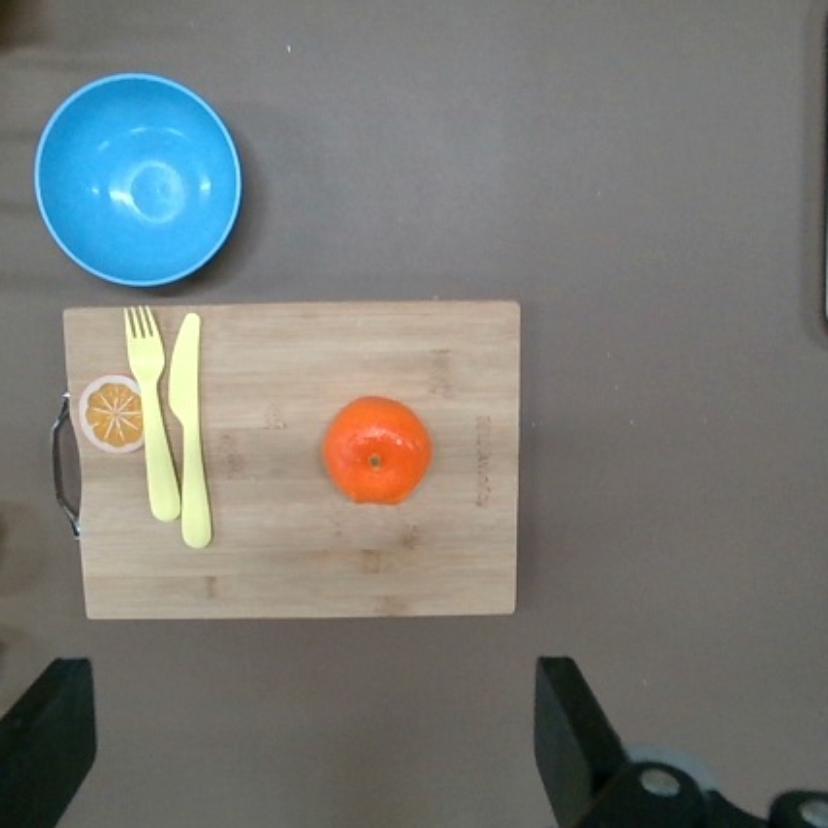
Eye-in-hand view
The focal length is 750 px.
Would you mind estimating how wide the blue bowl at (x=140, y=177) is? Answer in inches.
5.2 inches

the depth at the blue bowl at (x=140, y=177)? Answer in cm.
52.2 centimetres

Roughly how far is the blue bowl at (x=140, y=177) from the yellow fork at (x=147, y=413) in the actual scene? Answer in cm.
16.6 centimetres

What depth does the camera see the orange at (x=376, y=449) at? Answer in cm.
49.2 centimetres

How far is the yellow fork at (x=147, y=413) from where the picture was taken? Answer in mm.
539 millimetres

